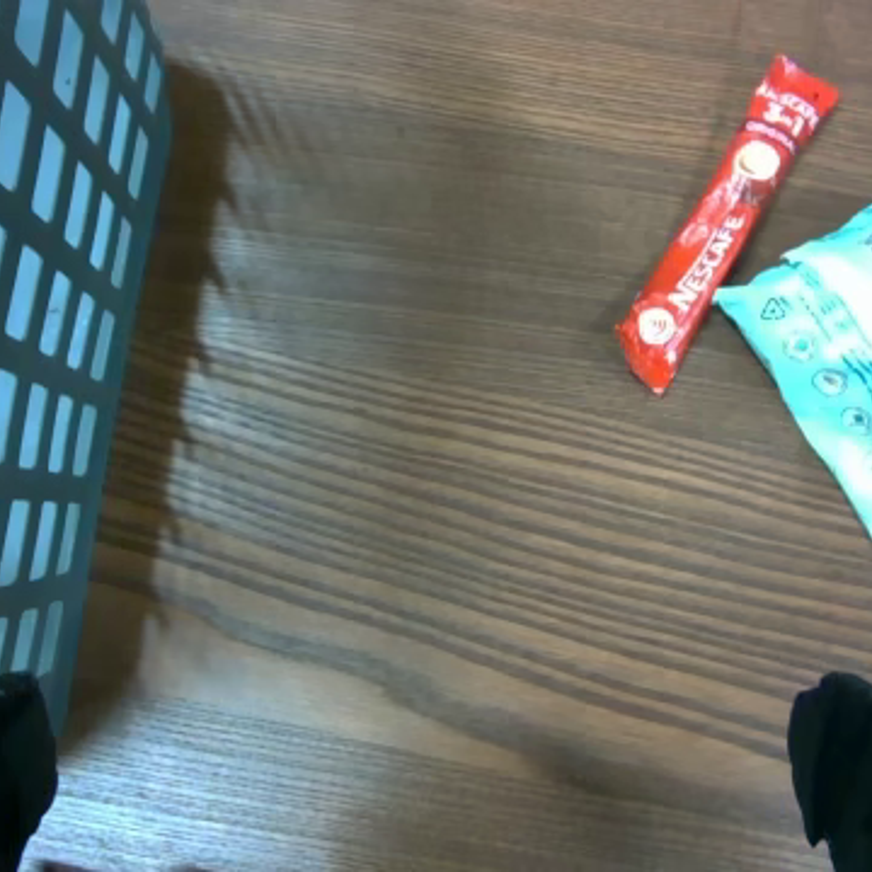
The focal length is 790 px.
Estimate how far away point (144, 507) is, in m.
0.34
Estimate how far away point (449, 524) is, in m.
0.33
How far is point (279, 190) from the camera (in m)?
0.35
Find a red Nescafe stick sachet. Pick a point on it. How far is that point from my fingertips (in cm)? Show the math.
Where the fingertips would meet: pixel (425, 715), depth ≈ 9.5 cm
Red Nescafe stick sachet: pixel (795, 98), depth ≈ 33.4 cm
Ahead = object depth - fingertip depth = 33.4 - 9.5 = 23.9 cm
Right of the fingertips ≈ 15.6 cm
Down from the fingertips ≈ -17.9 cm
Total distance = sqrt(ahead^2 + right^2 + down^2) = sqrt(23.9^2 + 15.6^2 + (-17.9)^2) = 33.7 cm
